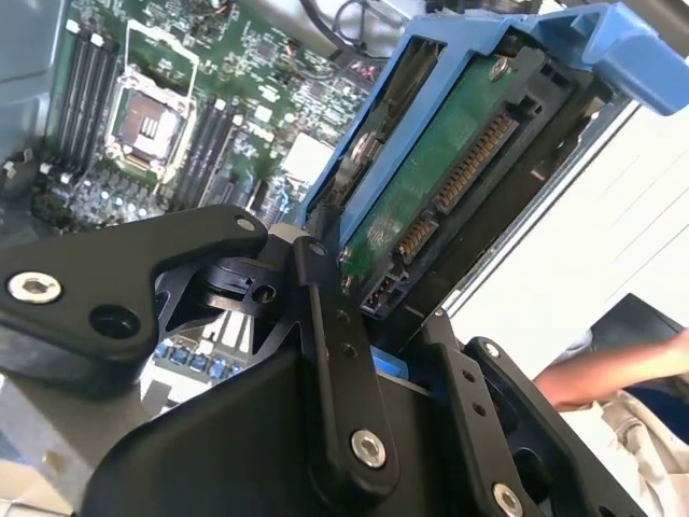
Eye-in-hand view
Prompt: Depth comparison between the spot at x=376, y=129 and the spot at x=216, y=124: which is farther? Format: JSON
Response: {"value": "spot at x=216, y=124"}

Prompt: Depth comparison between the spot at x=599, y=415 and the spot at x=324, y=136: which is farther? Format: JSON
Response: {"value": "spot at x=599, y=415"}

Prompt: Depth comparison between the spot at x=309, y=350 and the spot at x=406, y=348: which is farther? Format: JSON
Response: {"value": "spot at x=406, y=348"}

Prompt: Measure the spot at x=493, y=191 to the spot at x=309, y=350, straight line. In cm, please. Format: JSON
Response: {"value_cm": 5.6}

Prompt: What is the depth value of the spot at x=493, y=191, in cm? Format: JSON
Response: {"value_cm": 9.9}

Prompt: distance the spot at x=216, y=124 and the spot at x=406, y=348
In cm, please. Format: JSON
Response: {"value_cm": 37.7}

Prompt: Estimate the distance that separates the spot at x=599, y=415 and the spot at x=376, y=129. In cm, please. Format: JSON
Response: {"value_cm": 94.1}

